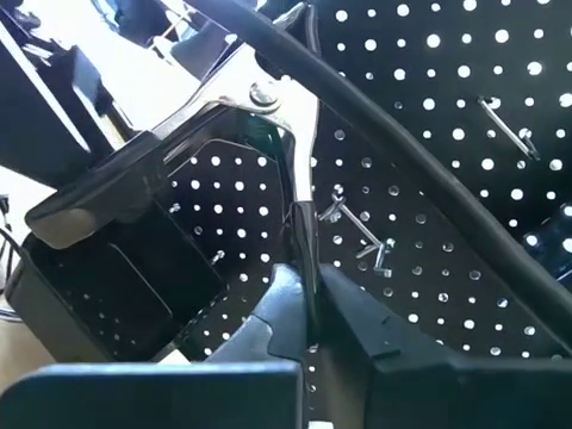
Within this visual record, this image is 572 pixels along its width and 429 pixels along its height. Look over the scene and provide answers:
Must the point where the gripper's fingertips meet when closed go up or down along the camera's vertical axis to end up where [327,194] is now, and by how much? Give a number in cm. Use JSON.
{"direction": "up", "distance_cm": 3.3}

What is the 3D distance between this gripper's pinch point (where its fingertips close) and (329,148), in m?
0.177

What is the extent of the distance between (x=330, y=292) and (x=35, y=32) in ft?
2.080

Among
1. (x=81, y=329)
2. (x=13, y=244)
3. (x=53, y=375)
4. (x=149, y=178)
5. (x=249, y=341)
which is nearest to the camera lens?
(x=53, y=375)

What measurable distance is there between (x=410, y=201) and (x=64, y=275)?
0.218 meters

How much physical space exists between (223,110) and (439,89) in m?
0.184

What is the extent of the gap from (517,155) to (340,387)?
0.221 metres

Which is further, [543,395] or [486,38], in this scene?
[486,38]

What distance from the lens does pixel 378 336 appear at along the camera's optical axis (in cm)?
6.6

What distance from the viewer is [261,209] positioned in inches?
12.01

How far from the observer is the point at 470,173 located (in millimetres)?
249

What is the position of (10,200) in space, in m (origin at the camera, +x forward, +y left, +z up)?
(0.324, 0.239, 0.012)

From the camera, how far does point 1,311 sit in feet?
0.711

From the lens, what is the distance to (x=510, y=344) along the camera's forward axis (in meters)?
0.265

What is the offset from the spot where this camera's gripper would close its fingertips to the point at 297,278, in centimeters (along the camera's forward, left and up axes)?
(-1.6, 0.5, 0.3)

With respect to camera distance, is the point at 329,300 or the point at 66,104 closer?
the point at 329,300

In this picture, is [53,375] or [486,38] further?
[486,38]

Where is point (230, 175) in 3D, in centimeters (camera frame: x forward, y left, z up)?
(30.9, 4.5, 3.1)

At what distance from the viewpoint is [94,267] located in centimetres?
22.8

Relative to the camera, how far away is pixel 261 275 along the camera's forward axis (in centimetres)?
31.5

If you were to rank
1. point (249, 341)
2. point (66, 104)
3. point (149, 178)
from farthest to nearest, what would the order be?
point (66, 104), point (149, 178), point (249, 341)

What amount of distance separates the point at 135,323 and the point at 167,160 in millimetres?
154

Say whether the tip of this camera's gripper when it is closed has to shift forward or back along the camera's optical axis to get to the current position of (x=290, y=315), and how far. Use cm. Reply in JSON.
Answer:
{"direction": "back", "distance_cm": 3.5}

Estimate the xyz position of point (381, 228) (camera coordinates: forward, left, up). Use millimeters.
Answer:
(274, -67, -10)

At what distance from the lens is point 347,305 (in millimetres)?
78

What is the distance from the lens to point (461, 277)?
0.869ft

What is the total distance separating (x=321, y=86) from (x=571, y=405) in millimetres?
67
